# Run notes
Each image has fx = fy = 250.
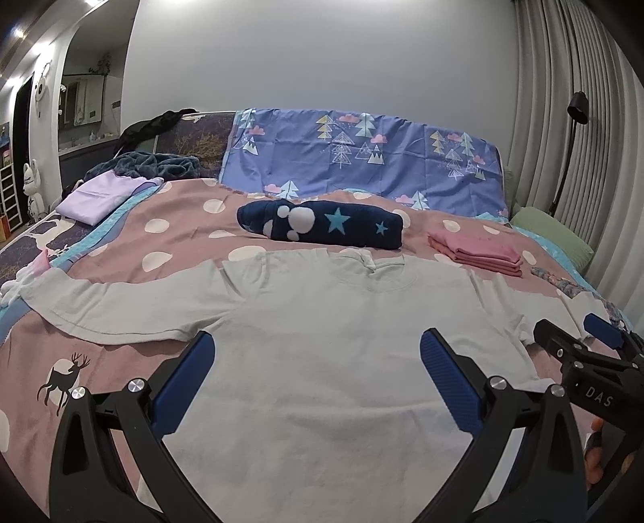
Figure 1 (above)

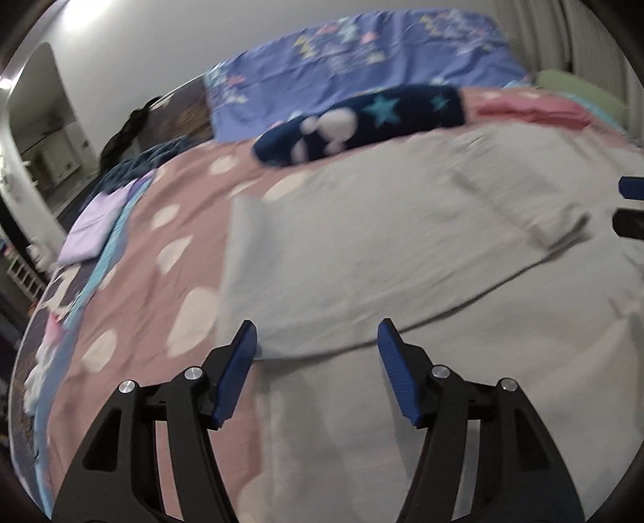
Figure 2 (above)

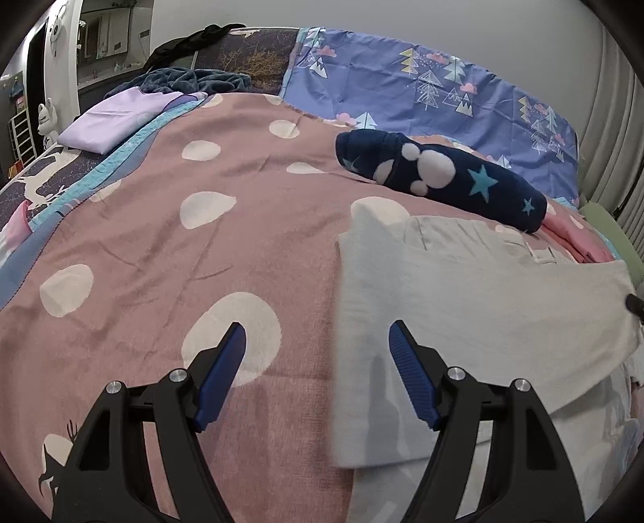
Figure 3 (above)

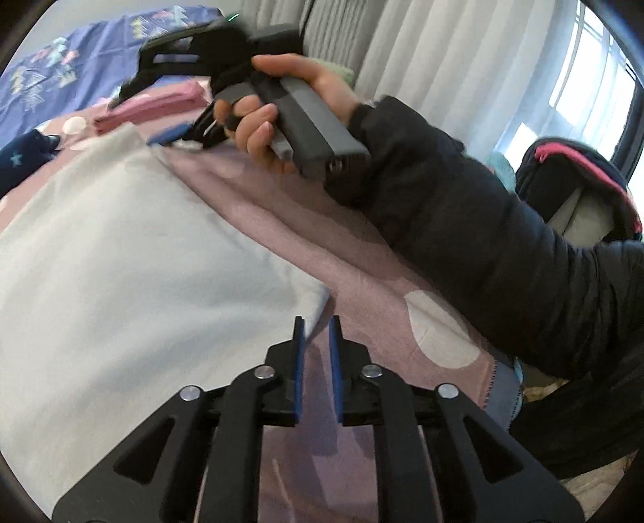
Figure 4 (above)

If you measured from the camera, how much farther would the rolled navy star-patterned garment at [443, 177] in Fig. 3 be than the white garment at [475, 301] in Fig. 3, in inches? 6.0 in.
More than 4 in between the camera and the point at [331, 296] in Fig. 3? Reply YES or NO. YES.
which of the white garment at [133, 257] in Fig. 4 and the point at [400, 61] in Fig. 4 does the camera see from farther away The point at [400, 61] in Fig. 4.
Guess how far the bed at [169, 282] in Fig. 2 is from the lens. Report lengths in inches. 10.8 in.
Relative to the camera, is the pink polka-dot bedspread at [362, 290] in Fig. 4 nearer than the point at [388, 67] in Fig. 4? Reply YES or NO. YES.
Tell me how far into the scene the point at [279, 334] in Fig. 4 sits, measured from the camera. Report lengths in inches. 4.8 in.
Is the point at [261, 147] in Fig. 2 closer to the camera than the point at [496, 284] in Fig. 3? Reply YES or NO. NO.
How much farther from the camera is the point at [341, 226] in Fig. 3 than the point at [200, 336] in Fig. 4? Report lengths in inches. 5.2 in.
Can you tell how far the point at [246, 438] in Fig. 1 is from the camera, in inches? 6.5 in.
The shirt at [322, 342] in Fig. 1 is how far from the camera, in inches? 10.8 in.
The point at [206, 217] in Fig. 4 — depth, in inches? 6.2 in.
